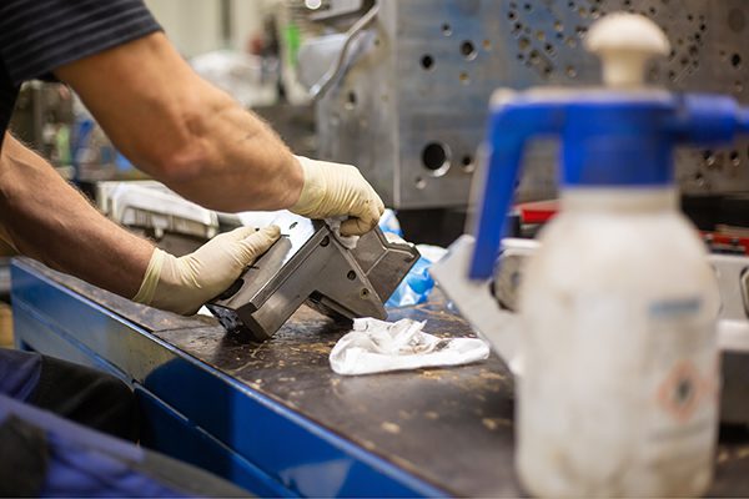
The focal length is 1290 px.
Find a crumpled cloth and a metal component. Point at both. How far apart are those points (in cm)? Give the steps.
Crumpled cloth: pixel (400, 348), depth ≈ 127.8 cm
Metal component: pixel (315, 280), depth ≈ 140.3 cm
Gap in the image plane ≈ 11.1 cm
Depth gap = 140.3 - 127.8 = 12.5 cm
Total distance = sqrt(gap in the image plane^2 + depth gap^2) = sqrt(11.1^2 + 12.5^2) = 16.7 cm
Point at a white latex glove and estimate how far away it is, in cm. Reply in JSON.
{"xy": [202, 270], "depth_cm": 143.1}
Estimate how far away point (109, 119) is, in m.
1.19
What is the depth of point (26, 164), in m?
1.50
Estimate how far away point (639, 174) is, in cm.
91.5
